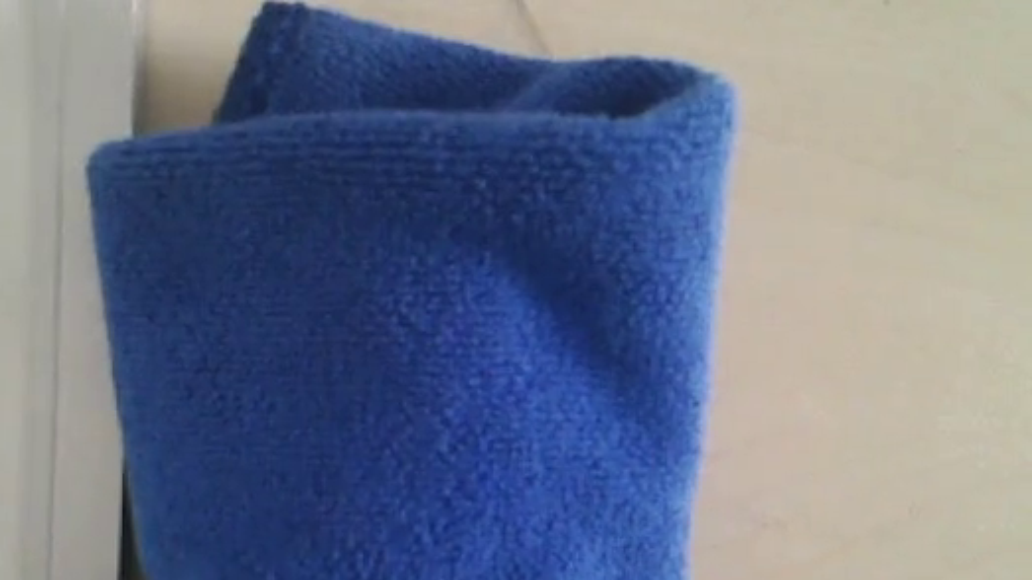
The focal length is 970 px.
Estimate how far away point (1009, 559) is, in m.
0.164
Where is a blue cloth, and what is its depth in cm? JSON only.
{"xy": [409, 294], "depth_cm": 10.7}
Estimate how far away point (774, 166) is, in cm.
15.6
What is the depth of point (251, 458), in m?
0.112
